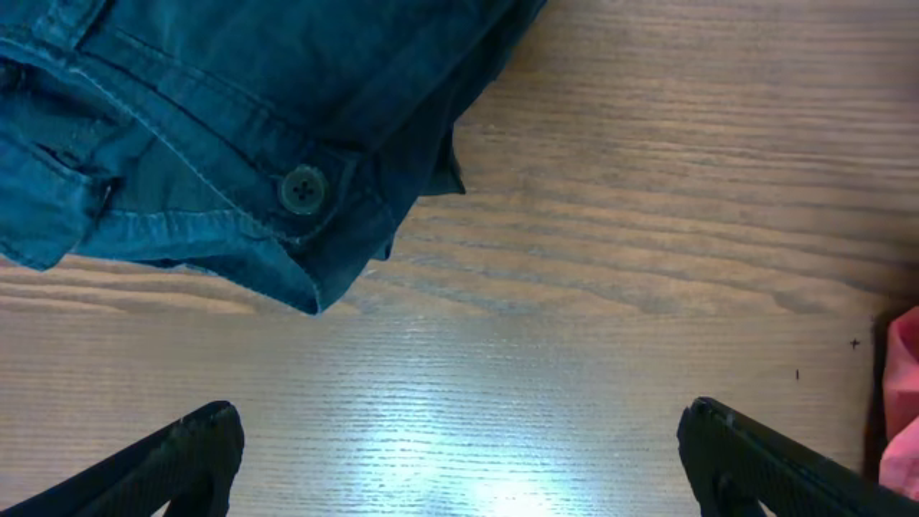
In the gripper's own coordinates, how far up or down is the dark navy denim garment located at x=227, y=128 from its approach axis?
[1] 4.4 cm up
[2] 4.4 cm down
1

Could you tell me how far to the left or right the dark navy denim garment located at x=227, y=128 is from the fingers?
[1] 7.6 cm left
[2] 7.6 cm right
1

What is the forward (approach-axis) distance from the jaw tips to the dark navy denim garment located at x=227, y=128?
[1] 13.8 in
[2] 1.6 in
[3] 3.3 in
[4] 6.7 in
3

